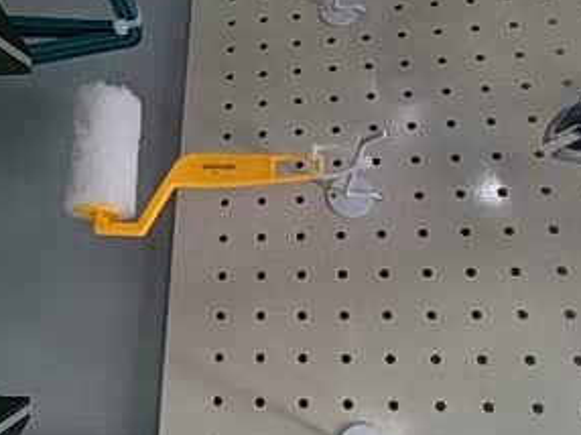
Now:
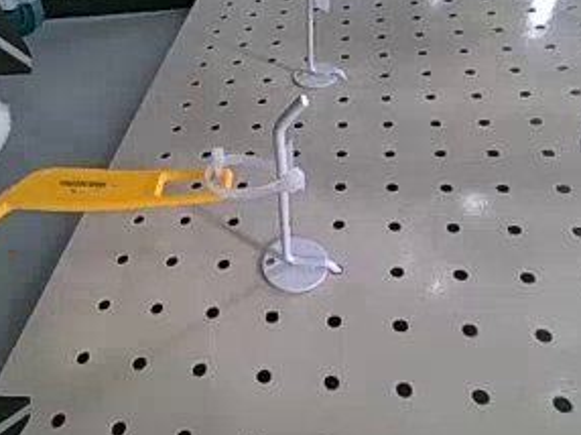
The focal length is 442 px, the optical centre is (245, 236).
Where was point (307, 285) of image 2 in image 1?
[361, 211]
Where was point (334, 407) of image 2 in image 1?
[387, 288]
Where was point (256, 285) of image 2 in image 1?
[327, 214]
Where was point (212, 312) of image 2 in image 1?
[300, 235]
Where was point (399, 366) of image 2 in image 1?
[423, 259]
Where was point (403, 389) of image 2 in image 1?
[426, 272]
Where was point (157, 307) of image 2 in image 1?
[261, 236]
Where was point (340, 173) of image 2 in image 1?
[371, 115]
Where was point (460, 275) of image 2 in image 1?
[460, 194]
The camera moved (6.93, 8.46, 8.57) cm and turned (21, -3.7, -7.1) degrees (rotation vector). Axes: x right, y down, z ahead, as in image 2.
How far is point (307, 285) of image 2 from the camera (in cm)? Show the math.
In image 1: (361, 211)
Lens distortion: small
With the camera's turn undone = (361, 211) rotated by (-21, 3.7, 7.1) degrees = (391, 396)
Parallax in y = 396 − 285 = 111 px
Pixels from centre = 396 − 236 = 160 px
Depth = (focal length × move down − pixels from centre × move ahead) / parallax = (442 × 8.46 − 160 × 8.57) / 111 = (3739.32 − 1371.2) / 111 = 2368.12 / 111 = 21.3 cm
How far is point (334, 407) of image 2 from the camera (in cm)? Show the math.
In image 1: (387, 288)
Lens distortion: small
With the camera's turn undone = (387, 288) rotated by (-21, 3.7, 7.1) degrees = (421, 495)
Parallax in y = 495 − 407 = 88 px
Pixels from centre = 495 − 236 = 259 px
Depth = (focal length × move down − pixels from centre × move ahead) / parallax = (442 × 8.46 − 259 × 8.57) / 88 = (3739.32 − 2219.63) / 88 = 1519.69 / 88 = 17.3 cm
